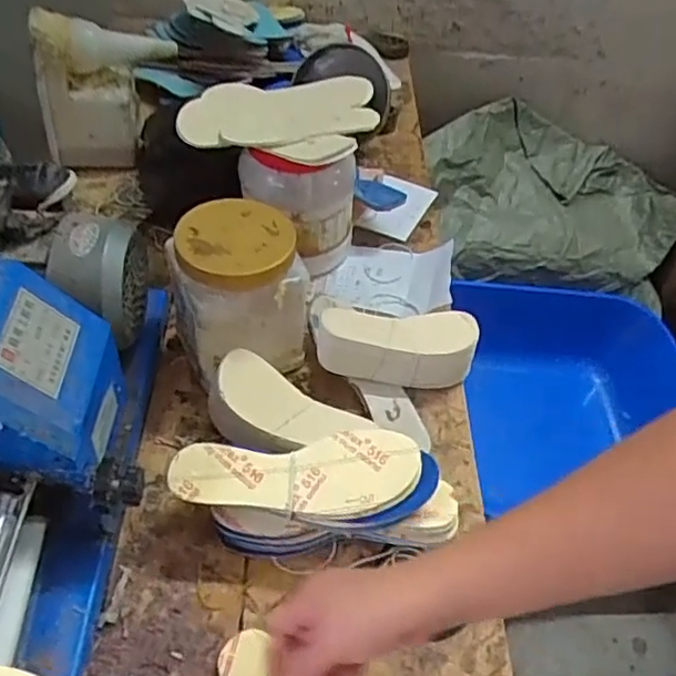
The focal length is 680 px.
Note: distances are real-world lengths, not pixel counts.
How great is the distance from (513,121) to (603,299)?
0.450m

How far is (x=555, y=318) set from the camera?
153.1cm

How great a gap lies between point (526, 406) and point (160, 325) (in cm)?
101.0

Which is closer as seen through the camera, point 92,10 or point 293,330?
point 293,330

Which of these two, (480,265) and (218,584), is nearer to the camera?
(218,584)

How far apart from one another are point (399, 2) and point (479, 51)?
0.668ft

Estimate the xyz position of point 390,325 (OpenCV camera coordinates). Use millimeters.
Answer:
(58, -14, 744)

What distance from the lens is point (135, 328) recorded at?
69.6cm

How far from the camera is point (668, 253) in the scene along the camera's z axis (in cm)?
151.1

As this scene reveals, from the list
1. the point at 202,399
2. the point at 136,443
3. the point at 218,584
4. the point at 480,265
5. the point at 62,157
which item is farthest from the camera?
the point at 480,265

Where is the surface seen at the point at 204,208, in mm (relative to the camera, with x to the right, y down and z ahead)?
(-133, -129, 674)

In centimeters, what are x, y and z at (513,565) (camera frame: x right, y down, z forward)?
(10.4, 13.5, 40.1)

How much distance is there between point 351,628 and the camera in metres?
0.425

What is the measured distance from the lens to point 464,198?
1.454m

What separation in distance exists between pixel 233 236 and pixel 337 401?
0.222m

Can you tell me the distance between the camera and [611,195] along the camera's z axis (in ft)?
5.193

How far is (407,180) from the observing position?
3.442 feet

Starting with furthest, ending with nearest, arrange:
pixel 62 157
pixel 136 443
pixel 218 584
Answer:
1. pixel 62 157
2. pixel 136 443
3. pixel 218 584

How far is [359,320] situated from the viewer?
731mm

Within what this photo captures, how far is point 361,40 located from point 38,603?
113.7 centimetres

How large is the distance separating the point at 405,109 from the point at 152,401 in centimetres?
70.4

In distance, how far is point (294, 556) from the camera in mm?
632

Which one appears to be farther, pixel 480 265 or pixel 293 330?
pixel 480 265
